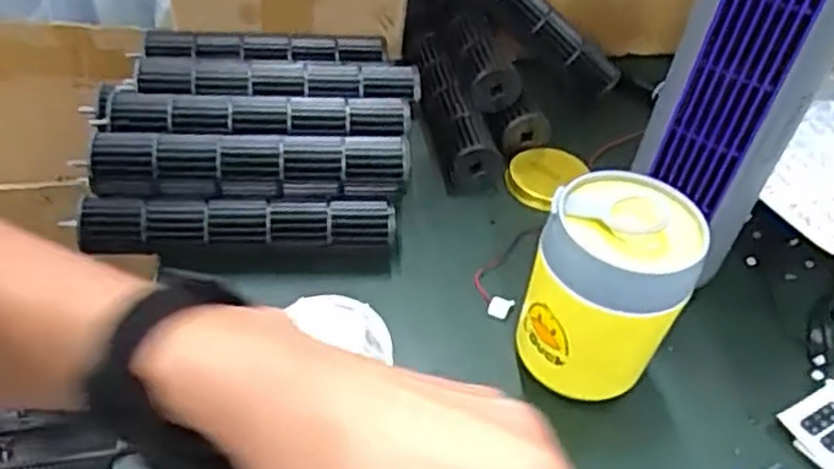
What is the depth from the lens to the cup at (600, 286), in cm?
49.4
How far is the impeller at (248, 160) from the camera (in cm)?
58.0
